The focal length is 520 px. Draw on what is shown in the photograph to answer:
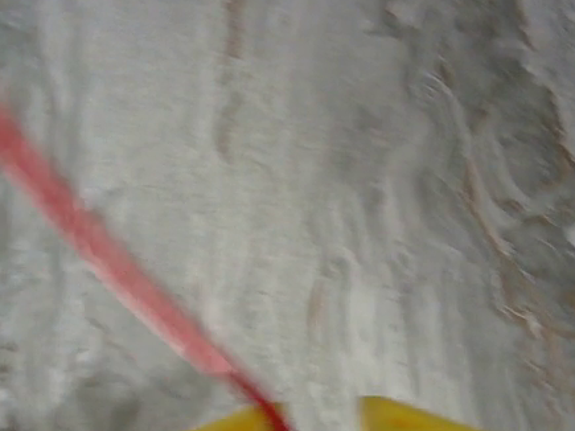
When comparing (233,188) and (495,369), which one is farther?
(233,188)

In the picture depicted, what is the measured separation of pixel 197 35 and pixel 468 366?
0.208m

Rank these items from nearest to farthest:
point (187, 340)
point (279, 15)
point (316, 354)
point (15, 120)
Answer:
point (316, 354)
point (187, 340)
point (279, 15)
point (15, 120)

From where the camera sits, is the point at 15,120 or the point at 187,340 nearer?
the point at 187,340

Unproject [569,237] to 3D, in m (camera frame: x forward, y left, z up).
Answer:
(0.190, -0.107, -0.008)

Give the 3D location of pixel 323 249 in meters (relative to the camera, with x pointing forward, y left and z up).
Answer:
(0.223, -0.016, -0.015)

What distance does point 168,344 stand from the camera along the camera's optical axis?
9.41 inches

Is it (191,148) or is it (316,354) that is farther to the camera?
(191,148)

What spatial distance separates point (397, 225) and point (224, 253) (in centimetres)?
8.0

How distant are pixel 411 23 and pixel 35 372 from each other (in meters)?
0.248

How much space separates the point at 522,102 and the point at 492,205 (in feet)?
0.149

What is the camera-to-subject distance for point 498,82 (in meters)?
0.213

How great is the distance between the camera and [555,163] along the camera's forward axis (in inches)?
7.77

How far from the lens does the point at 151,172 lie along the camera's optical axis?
265mm

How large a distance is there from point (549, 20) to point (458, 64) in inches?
1.60

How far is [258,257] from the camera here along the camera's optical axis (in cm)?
23.3

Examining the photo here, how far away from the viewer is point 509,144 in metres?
0.205

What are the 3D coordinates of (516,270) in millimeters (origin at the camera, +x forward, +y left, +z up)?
(194, -88, -21)

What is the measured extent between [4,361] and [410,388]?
206 mm

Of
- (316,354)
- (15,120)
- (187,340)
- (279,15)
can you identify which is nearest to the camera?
(316,354)

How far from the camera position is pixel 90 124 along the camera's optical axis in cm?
28.6

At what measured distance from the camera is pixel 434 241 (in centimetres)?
20.7

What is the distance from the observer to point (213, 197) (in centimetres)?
24.9
